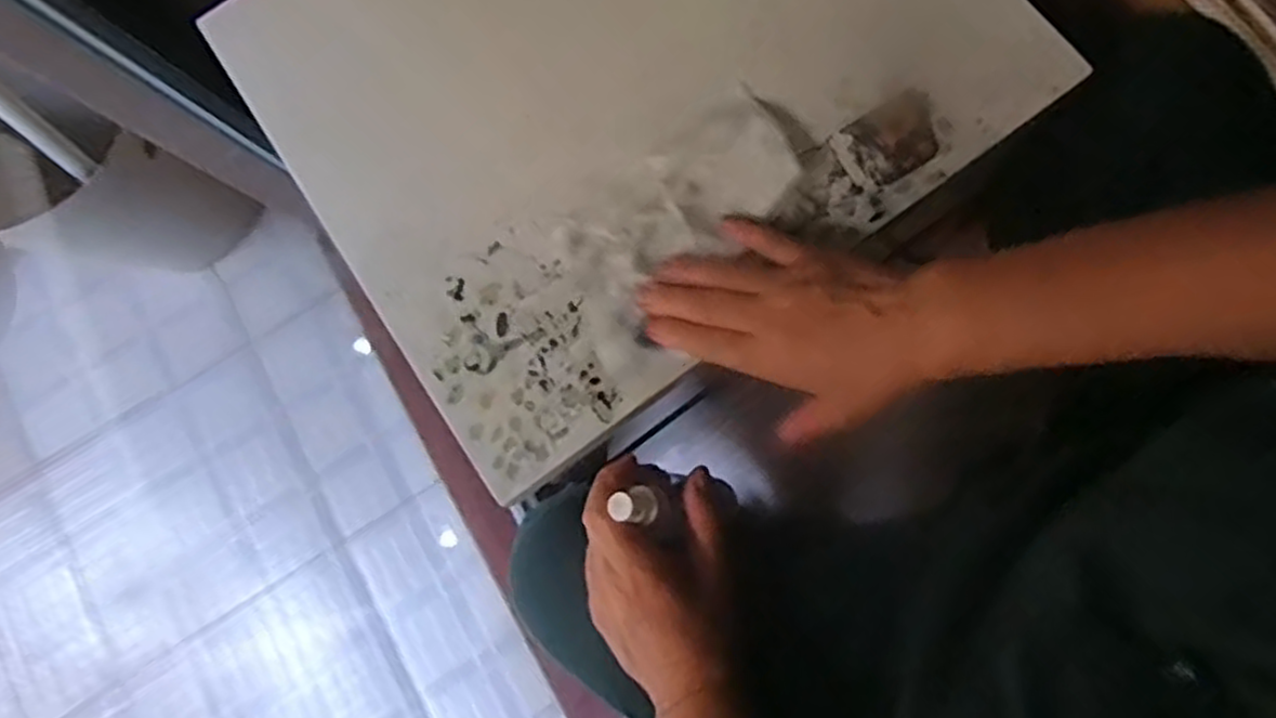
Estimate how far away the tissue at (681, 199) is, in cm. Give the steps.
Edge pixels: (774, 110), (582, 311)
Physical span ≈ 16.6 cm
Span in pixels = √((774 - 582)² + (311 - 110)²) = 278 px
Focal length ≈ 770 px
Depth = focal length × physical span / span in pixels = 770 × 16.6 / 278 = 46.0 cm
